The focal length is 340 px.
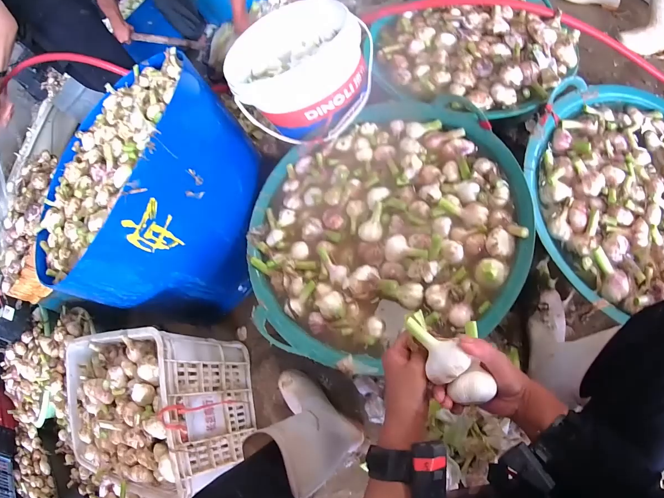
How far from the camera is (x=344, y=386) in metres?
0.707

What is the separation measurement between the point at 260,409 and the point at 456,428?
1.498 ft

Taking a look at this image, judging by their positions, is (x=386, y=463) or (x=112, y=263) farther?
(x=112, y=263)

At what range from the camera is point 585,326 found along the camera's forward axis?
542 mm

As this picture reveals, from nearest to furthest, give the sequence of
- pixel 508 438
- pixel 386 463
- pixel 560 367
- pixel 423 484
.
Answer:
pixel 423 484, pixel 386 463, pixel 560 367, pixel 508 438

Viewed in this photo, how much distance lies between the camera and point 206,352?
0.691 meters

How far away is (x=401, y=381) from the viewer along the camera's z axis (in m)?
0.344

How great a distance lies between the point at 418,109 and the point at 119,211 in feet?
1.954

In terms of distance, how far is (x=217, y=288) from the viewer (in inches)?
30.55

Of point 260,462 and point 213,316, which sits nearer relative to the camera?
point 260,462

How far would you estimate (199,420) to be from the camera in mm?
604

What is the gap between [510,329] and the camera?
23.68 inches

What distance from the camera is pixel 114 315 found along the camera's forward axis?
3.133ft

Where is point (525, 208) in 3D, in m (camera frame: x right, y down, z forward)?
(0.319, -0.072, 0.504)

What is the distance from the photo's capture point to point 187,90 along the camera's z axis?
595 millimetres

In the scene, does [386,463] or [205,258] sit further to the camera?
[205,258]

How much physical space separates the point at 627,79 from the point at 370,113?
79.5 centimetres

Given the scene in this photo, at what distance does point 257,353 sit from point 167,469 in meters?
0.378

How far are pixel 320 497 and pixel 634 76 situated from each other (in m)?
1.451

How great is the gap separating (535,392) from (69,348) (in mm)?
1108

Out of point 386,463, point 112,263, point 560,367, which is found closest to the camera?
point 386,463

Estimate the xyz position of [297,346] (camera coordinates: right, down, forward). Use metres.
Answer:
(-0.064, 0.172, 0.595)

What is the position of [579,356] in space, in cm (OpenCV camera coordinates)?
(33.6, 14.4, 36.2)
